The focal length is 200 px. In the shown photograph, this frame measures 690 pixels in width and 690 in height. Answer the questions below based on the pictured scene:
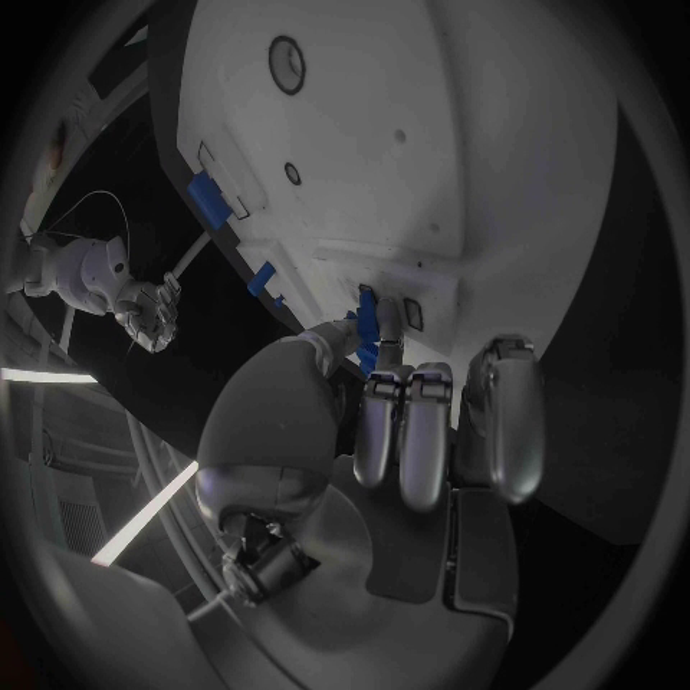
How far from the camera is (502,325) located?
8.0cm

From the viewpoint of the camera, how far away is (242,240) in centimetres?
27.9

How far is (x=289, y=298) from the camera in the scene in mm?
276

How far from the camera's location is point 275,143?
0.083 metres

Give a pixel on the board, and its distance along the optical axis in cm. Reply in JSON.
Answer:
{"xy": [431, 160], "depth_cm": 4.9}

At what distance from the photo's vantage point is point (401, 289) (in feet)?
0.354

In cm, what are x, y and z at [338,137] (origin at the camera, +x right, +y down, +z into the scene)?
(-0.4, -6.7, 6.1)

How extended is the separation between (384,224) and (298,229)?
97 millimetres

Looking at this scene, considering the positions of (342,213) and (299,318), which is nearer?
(342,213)

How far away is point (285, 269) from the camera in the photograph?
0.210 metres

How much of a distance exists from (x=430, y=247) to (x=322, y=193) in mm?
61

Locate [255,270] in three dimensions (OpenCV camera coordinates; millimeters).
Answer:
(-158, -102, 300)

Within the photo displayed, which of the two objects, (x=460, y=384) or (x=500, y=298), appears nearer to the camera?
(x=500, y=298)

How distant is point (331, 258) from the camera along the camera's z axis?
138mm

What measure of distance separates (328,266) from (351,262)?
28 mm

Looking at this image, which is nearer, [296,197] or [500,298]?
[500,298]

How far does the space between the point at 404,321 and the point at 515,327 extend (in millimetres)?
70

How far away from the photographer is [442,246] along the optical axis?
0.070 meters
